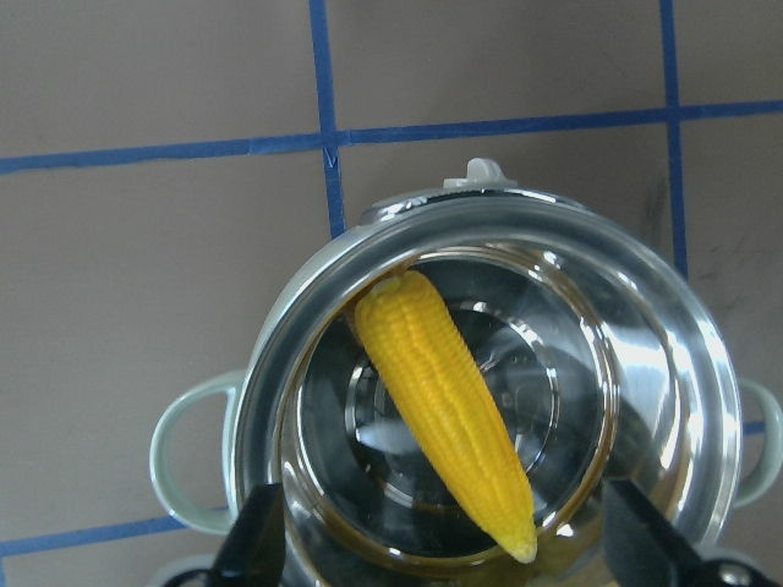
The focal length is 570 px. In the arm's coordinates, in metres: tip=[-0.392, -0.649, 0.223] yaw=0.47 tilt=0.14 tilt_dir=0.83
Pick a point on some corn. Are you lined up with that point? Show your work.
Corn: at (409, 335)
Going straight down, the gripper lands at: (385, 392)
Error right in the image ≈ 0.010 m
Error up in the image ≈ 0.032 m
Image right, in the arm's axes = (cos(yaw), sin(yaw)) = (cos(0.47), sin(0.47)) = (0.892, 0.453)
Image up, in the arm's axes = (-sin(yaw), cos(yaw)) = (-0.453, 0.892)
Move = error right × image right + error up × image up = 0.010 × (0.892, 0.453) + 0.032 × (-0.453, 0.892) = (-0.006, 0.033) m
Goal = tip + move = (-0.392, -0.649) + (-0.006, 0.033) = (-0.398, -0.616) m
Length of the move = √((-0.006)² + 0.033²) = 0.034 m
Lined up (within 0.02 m)? 0.034 ≥ 0.02, so no
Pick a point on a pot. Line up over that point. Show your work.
Pot: at (596, 347)
Going straight down, the gripper lands at: (385, 392)
Error right in the image ≈ 0.124 m
Error up in the image ≈ 0.018 m
Image right, in the arm's axes = (cos(yaw), sin(yaw)) = (cos(0.47), sin(0.47)) = (0.892, 0.453)
Image up, in the arm's axes = (-sin(yaw), cos(yaw)) = (-0.453, 0.892)
Move = error right × image right + error up × image up = 0.124 × (0.892, 0.453) + 0.018 × (-0.453, 0.892) = (0.102, 0.072) m
Goal = tip + move = (-0.392, -0.649) + (0.102, 0.072) = (-0.290, -0.577) m
Length of the move = √(0.102² + 0.072²) = 0.125 m
Lined up to begin with (within 0.02 m)? 0.125 ≥ 0.02, so no
